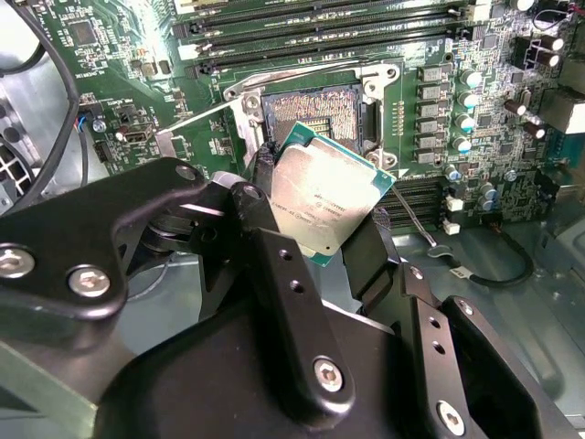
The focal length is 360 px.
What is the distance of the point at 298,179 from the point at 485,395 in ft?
0.30

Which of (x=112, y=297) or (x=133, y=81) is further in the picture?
(x=133, y=81)

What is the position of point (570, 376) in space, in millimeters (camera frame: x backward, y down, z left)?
(-173, 77, -135)

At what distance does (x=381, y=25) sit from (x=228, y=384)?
0.20m

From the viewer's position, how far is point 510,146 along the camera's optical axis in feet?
0.76

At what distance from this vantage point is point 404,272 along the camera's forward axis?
119 mm

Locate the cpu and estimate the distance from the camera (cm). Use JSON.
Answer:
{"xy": [320, 206], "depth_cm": 14.4}

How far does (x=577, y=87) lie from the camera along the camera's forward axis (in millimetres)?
194

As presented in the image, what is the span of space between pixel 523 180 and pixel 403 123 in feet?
0.32

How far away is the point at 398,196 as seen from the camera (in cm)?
22.2

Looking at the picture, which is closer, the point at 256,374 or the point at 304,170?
the point at 256,374

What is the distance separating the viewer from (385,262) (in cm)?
12.8

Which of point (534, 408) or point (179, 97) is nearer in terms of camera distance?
point (534, 408)

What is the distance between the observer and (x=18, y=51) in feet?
0.70

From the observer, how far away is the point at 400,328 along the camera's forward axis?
97mm

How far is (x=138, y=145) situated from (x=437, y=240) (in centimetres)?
21.9

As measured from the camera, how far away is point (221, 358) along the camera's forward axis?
6.4 cm

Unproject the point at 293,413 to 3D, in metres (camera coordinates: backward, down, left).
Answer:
(-0.061, 0.033, 0.000)
